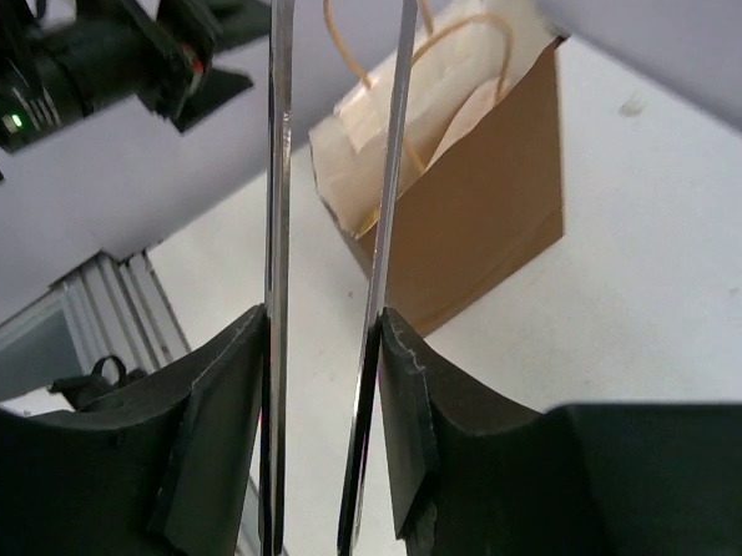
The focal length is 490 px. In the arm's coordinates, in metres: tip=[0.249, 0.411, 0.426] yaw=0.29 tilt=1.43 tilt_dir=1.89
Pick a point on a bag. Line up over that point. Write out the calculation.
Bag: pixel (480, 181)
Spot straight below the gripper: (438, 480)
Error right in the picture ~ 0.071 m
Error up in the picture ~ 0.204 m
Picture right, in the arm's axes = (cos(yaw), sin(yaw)) = (cos(0.29), sin(0.29)) = (0.958, 0.286)
Picture up, in the arm's axes = (-sin(yaw), cos(yaw)) = (-0.286, 0.958)
Move = error right * picture right + error up * picture up = 0.071 * (0.958, 0.286) + 0.204 * (-0.286, 0.958) = (0.010, 0.216) m
Goal = tip + move = (0.249, 0.411) + (0.010, 0.216) = (0.259, 0.627) m
Distance to move = sqrt(0.010**2 + 0.216**2) = 0.216 m
Lined up already (within 0.02 m)? 0.216 >= 0.02, so no
